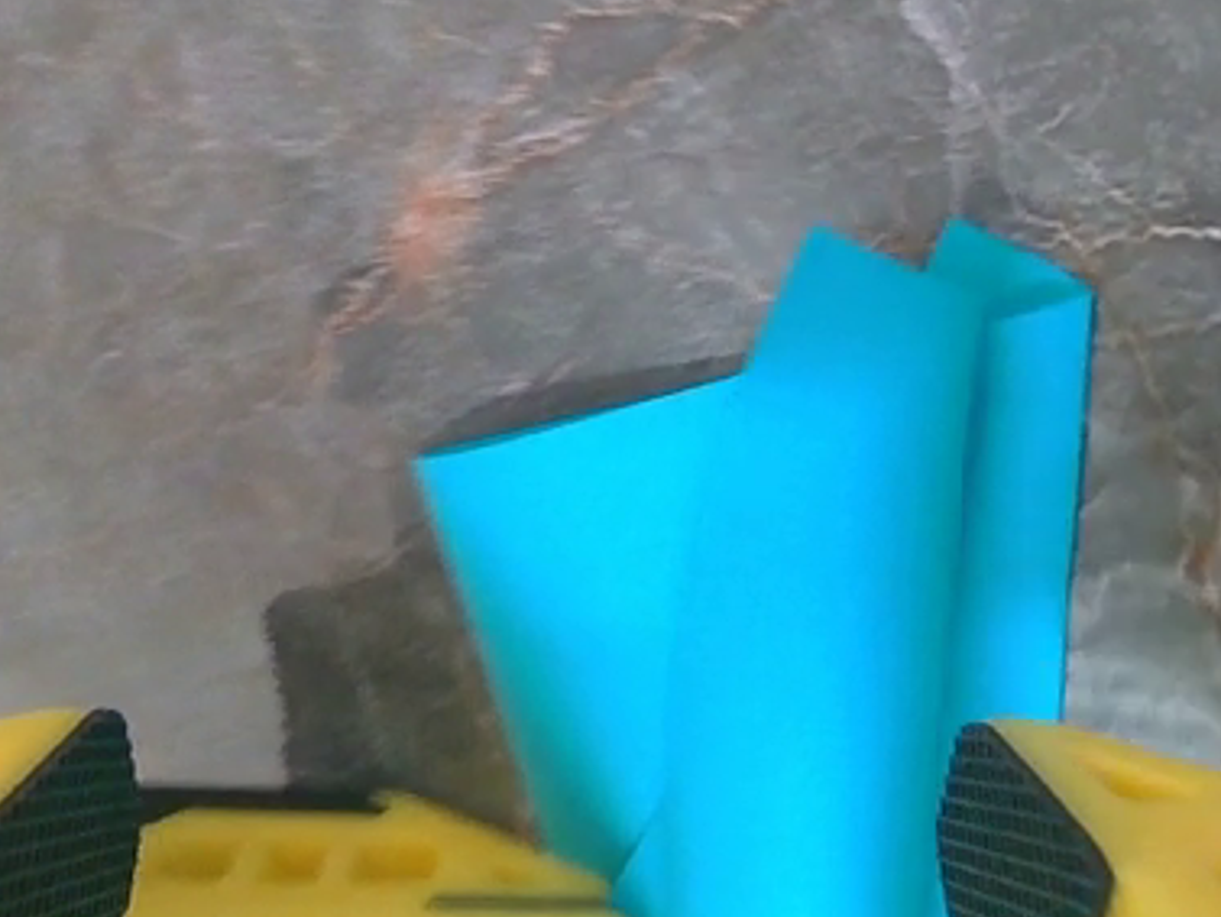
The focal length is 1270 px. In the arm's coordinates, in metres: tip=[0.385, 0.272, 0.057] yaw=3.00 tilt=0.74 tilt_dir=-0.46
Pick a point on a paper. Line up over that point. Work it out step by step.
Paper: at (846, 597)
Going straight down, the gripper lands at: (752, 620)
Error right in the image ≈ 0.009 m
Error up in the image ≈ 0.005 m
Image right, in the arm's axes = (cos(yaw), sin(yaw)) = (cos(3.00), sin(3.00)) = (-0.990, 0.141)
Image up, in the arm's axes = (-sin(yaw), cos(yaw)) = (-0.141, -0.990)
Move = error right × image right + error up × image up = 0.009 × (-0.990, 0.141) + 0.005 × (-0.141, -0.990) = (-0.010, -0.004) m
New position = tip + move = (0.385, 0.272) + (-0.010, -0.004) = (0.375, 0.268) m
Length of the move = √((-0.010)² + (-0.004)²) = 0.011 m
Lined up before the move (within 0.02 m)? 0.011 < 0.02, so yes
